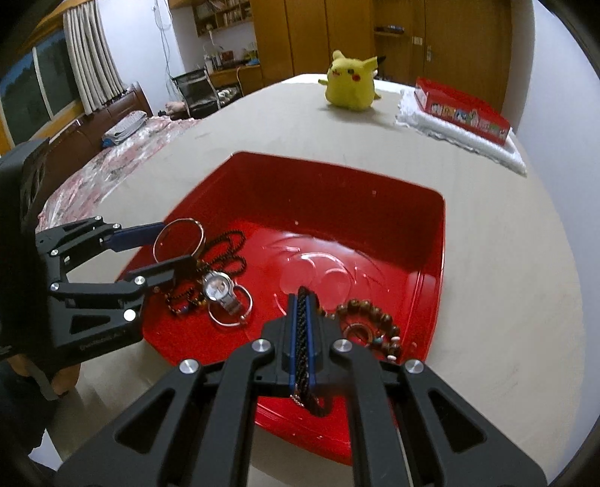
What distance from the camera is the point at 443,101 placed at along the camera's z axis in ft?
1.234

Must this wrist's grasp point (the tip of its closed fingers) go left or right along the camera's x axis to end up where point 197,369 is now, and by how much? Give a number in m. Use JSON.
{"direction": "left", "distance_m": 0.036}

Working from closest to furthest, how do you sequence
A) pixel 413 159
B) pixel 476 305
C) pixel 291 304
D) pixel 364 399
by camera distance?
pixel 364 399 < pixel 291 304 < pixel 476 305 < pixel 413 159

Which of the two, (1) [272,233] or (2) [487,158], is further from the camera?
(2) [487,158]

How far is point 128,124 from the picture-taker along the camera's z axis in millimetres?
1454

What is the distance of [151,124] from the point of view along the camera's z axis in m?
1.642

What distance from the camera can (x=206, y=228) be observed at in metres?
0.262

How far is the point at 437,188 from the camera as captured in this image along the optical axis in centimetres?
29.3

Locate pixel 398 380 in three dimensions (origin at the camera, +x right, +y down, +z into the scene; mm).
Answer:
(34, 48, 65)

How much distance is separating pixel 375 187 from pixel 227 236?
0.584ft

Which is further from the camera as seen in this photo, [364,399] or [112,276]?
[112,276]

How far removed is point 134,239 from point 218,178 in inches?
5.22

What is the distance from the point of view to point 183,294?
0.731 feet

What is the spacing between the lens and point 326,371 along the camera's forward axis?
0.233 ft

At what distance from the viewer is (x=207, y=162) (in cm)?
39.2

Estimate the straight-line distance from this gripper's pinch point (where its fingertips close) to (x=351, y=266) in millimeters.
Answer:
112

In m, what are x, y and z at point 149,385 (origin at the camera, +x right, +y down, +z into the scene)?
(-0.151, 0.140, 0.160)

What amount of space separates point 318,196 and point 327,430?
0.239 m

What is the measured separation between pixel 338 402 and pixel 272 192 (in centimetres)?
24.9

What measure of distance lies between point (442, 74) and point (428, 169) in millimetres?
2295

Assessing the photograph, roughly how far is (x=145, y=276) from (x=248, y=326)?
108mm

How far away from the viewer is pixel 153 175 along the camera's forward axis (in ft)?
1.318

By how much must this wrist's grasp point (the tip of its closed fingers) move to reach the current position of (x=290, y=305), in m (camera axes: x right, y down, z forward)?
(-0.006, -0.007, -0.021)

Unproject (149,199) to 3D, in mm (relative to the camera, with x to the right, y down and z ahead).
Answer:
(-275, -82, 345)

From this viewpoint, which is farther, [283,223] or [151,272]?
[283,223]

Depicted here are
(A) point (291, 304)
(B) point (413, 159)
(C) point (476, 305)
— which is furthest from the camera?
(B) point (413, 159)

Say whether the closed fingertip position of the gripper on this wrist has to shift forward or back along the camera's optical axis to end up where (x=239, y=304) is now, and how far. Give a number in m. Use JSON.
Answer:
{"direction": "forward", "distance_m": 0.076}
